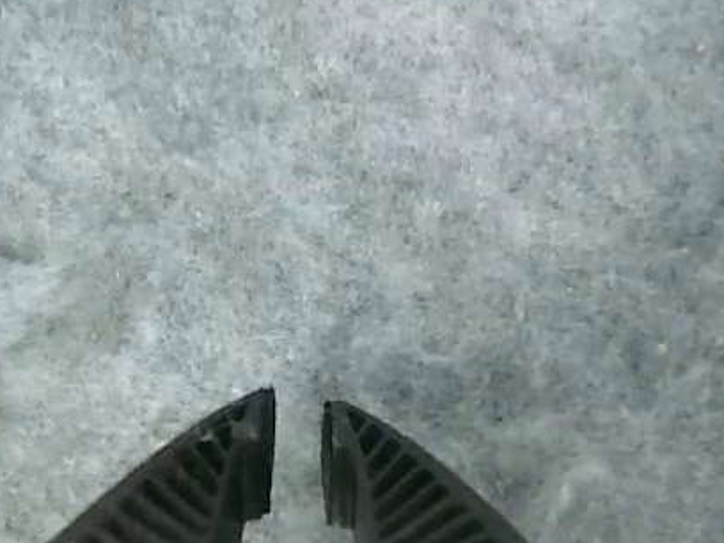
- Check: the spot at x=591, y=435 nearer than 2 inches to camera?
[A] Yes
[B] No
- [B]
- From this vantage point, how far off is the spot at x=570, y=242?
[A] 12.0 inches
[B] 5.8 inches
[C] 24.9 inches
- [B]
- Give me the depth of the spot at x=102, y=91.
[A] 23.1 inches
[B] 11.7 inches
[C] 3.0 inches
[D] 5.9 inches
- [D]
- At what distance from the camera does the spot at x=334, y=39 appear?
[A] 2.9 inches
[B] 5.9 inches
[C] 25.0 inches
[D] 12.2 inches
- [B]
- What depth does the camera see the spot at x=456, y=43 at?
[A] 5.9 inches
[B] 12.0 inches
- [A]
